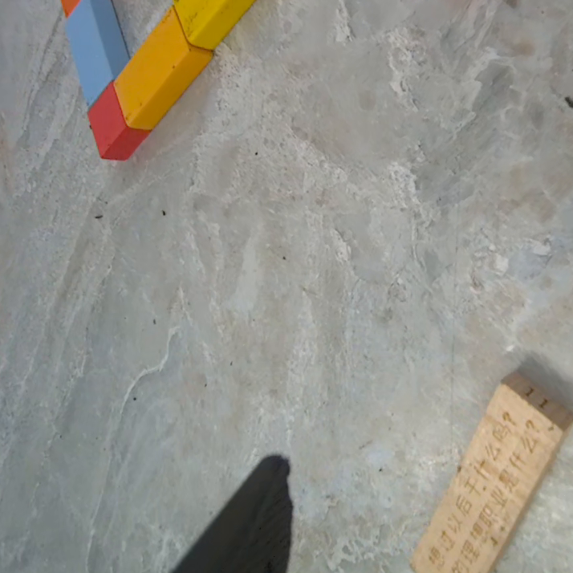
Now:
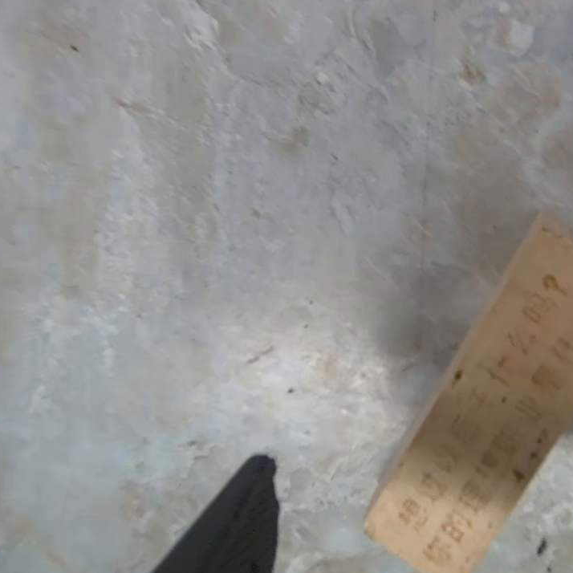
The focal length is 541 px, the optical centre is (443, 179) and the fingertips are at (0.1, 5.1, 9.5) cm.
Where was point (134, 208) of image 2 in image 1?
[306, 347]
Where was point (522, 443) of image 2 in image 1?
[495, 519]
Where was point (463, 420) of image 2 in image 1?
[462, 498]
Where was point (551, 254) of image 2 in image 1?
[507, 399]
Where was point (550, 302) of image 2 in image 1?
[507, 428]
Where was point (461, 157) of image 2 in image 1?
[471, 332]
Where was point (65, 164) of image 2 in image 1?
[275, 320]
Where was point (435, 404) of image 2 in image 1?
[449, 486]
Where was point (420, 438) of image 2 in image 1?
[440, 508]
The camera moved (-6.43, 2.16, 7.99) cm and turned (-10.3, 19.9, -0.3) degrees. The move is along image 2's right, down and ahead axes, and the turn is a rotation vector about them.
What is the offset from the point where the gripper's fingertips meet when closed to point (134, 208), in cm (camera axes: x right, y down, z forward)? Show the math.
Same point in image 1: (306, 347)
Lens distortion: small, but non-square pixels can throw off triangulation
Depth by eye ≈ 13.5 cm
Right of the camera = (x − centre x) × depth ÷ focal length = (134 − 443) × 13.5 ÷ 541 = -7.7 cm
Down from the camera = (y − centre y) × depth ÷ focal length = (208 − 179) × 13.5 ÷ 541 = 0.7 cm
Offset = (right, down, depth) − fingertips = (-7.7, 0.7, 13.5) − (0.1, 5.1, 9.5) = (-7.8, -4.4, 4.0) cm
Between the fingers? no
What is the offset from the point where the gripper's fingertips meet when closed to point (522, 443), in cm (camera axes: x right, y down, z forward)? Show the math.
Same point in image 1: (495, 519)
Lens distortion: small
With the camera's turn undone = (495, 519) rotated by (10.3, -19.9, 0.3) degrees = (306, 402)
Parallax in x = 306 − 522 = -216 px
Pixels from centre = 306 − 443 = -137 px
Depth = (focal length × move right − pixels from centre × move ahead) ÷ parallax = (541 × (-6.43) − (-137) × 7.99) ÷ (-216) = (-3478.63 − (-1094.63)) ÷ (-216) = -2384 ÷ (-216) = 11.0 cm
Right of the camera ≈ 1.6 cm
Down from the camera ≈ 5.1 cm
Offset = (right, down, depth) − fingertips = (1.6, 5.1, 11.0) − (0.1, 5.1, 9.5) = (1.5, 0.0, 1.5) cm
Between the fingers? maybe
